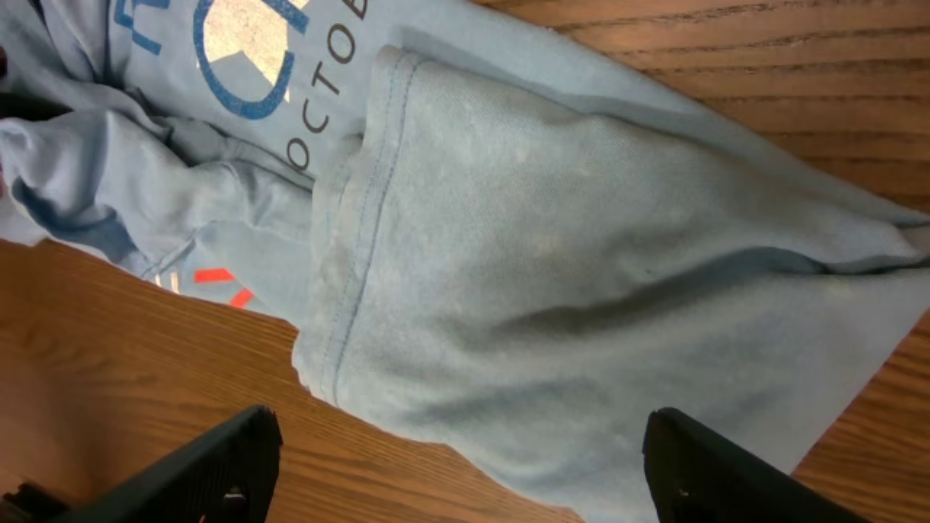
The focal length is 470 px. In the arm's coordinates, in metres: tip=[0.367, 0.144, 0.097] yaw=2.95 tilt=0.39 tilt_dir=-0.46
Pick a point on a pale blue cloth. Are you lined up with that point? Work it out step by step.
Pale blue cloth: at (554, 260)
Spot straight below the gripper: (556, 272)
Offset right in the picture ≈ -0.001 m
Offset up in the picture ≈ 0.004 m
Picture right, in the arm's axes = (cos(yaw), sin(yaw)) = (cos(2.95), sin(2.95)) = (-0.982, 0.190)
Picture up, in the arm's axes = (-sin(yaw), cos(yaw)) = (-0.190, -0.982)
Move = offset right × picture right + offset up × picture up = -0.001 × (-0.982, 0.190) + 0.004 × (-0.190, -0.982) = (0.000, -0.004) m
New position = tip + move = (0.367, 0.144) + (0.000, -0.004) = (0.367, 0.140) m
Distance to move = √(0.000² + (-0.004)²) = 0.004 m
Lined up (within 0.02 m)? 0.004 < 0.02, so yes
